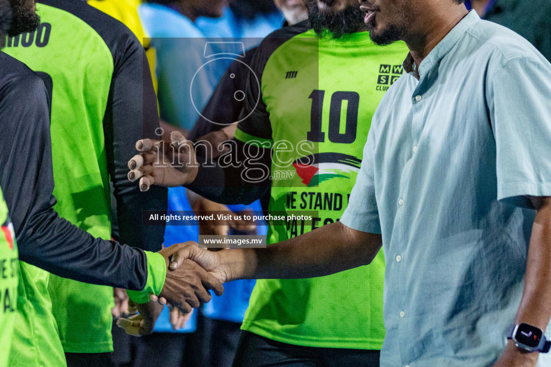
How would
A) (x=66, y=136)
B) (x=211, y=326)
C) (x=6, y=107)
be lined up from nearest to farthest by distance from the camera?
(x=6, y=107) → (x=66, y=136) → (x=211, y=326)

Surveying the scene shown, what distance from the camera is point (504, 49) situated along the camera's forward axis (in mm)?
4777

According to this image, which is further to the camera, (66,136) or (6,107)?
(66,136)

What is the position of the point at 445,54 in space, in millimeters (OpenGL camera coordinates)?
(417, 318, -5075)

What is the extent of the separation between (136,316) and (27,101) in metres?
1.65

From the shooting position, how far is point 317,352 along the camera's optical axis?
6.38 metres

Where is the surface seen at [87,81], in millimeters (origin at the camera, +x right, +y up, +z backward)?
(-539, 294, -5926)

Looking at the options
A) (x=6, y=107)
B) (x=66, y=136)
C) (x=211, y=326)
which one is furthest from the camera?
(x=211, y=326)

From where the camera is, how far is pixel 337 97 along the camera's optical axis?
6.39 m

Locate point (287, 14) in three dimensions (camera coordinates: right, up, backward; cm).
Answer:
(5, 69, -837)

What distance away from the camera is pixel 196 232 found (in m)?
8.80

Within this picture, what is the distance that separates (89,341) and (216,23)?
5.97 metres

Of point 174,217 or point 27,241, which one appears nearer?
point 27,241

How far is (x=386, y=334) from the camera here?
5215 mm

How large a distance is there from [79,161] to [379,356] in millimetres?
1055

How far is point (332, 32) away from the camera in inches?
258

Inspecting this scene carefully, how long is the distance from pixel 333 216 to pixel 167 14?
11.8 feet

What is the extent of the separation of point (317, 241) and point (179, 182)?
55 centimetres

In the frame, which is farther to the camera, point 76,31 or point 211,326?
point 211,326

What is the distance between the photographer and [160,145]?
237 inches

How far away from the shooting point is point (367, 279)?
6.35 m

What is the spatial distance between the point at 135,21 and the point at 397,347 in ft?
15.8

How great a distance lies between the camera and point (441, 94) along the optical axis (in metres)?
5.01
